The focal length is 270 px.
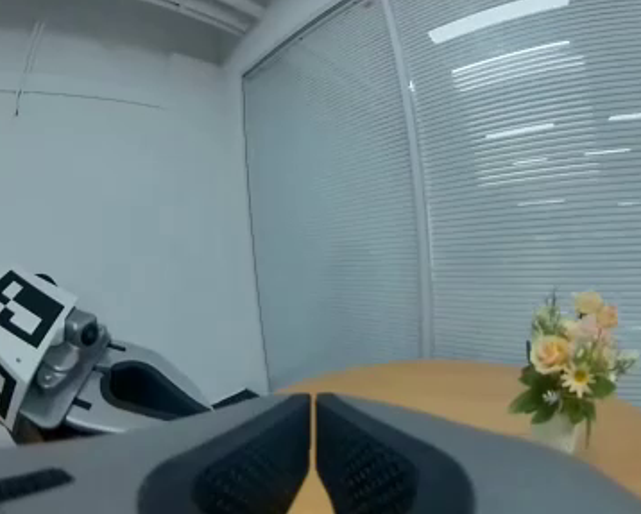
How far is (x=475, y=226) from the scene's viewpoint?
2.790ft

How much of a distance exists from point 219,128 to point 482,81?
1.566m

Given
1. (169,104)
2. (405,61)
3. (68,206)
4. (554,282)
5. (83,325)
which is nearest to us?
(83,325)

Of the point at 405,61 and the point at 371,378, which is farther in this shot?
the point at 405,61

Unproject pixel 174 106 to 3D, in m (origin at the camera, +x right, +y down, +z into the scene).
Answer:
(-0.919, -0.962, 1.457)

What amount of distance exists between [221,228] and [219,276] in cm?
31.0

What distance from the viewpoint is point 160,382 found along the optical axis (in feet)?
0.622

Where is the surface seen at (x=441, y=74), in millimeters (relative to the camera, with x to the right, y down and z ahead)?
(444, -663, 835)

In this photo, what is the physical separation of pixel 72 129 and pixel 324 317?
66.85 inches

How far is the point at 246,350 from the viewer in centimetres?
172.6

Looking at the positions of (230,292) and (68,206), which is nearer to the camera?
(68,206)

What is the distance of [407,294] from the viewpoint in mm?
1040

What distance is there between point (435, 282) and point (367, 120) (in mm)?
708

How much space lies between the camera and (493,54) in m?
0.703

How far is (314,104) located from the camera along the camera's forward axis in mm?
1224

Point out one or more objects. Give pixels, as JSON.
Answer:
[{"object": "round wooden table", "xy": [625, 459]}]

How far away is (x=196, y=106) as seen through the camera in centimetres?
155.5

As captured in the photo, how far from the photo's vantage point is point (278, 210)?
4.798ft
